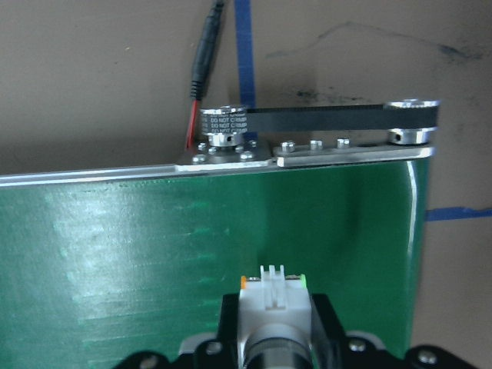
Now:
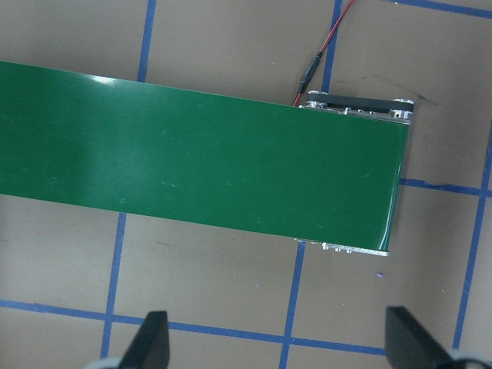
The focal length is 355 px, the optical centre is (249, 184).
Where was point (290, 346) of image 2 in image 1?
out of view
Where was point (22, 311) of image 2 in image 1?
out of view
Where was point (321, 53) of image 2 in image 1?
[220, 3]
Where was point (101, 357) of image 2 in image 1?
out of view
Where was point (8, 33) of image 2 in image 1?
out of view
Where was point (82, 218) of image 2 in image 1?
out of view
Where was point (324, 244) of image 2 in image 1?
out of view
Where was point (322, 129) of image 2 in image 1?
[240, 205]
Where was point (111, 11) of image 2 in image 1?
out of view
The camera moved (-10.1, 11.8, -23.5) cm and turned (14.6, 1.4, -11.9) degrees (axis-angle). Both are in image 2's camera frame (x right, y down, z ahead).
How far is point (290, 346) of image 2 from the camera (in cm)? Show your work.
In image 1: out of view, so can't triangulate
Estimated depth: about 49.2 cm
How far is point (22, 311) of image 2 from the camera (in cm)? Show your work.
In image 1: out of view, so can't triangulate
Estimated depth: about 47.8 cm
